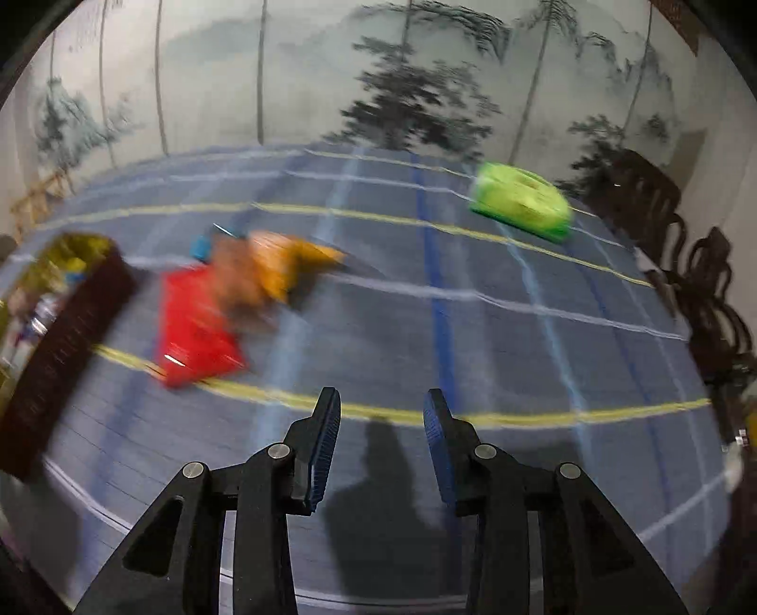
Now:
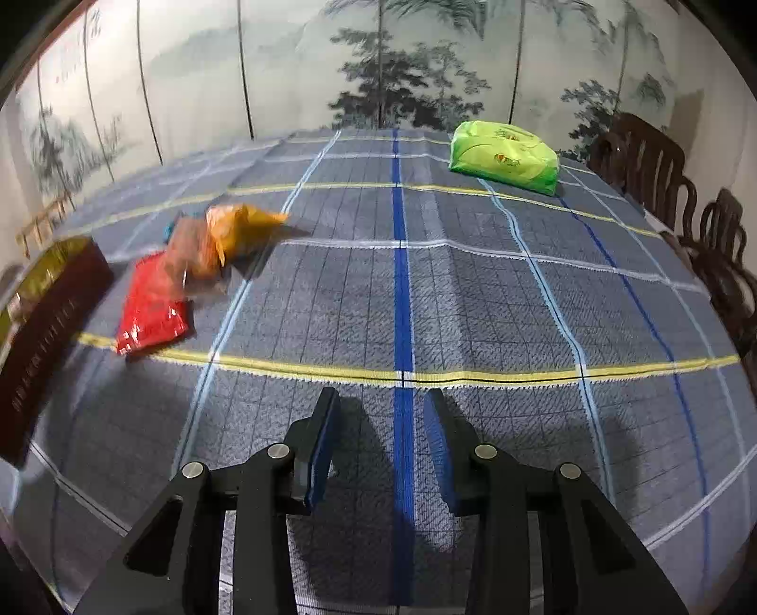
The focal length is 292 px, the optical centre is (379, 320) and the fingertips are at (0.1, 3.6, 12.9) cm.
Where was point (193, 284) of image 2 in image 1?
[243, 315]
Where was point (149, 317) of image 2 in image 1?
[195, 346]
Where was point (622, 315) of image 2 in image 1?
[611, 365]
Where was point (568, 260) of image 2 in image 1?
[570, 313]
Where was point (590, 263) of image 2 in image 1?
[588, 316]
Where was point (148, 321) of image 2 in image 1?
[194, 350]
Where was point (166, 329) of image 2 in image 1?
[216, 361]
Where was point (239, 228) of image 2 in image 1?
[297, 266]
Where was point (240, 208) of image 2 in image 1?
[295, 242]
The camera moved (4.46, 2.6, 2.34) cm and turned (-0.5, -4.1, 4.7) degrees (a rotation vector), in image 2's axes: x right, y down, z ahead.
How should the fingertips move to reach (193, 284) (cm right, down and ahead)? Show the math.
Match in image 1: (243, 315)
Lens distortion: too large to triangulate
Depth by eye ~ 17.2 cm
Right of the camera ~ -13.0 cm
Down from the camera ~ -2.5 cm
From the fingertips = (right, down, depth) - fingertips = (-13.0, -2.5, 17.2) - (0.1, 3.6, 12.9) = (-13.1, -6.1, 4.3) cm
If I closed now, would that point be between the fingertips? no
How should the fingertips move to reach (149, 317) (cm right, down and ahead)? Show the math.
Match in image 1: (195, 346)
Lens distortion: too large to triangulate
Depth by eye ~ 14.8 cm
Right of the camera ~ -15.2 cm
Down from the camera ~ -0.2 cm
From the fingertips = (right, down, depth) - fingertips = (-15.2, -0.2, 14.8) - (0.1, 3.6, 12.9) = (-15.3, -3.8, 1.9) cm
If I closed now, would that point be between the fingertips? no
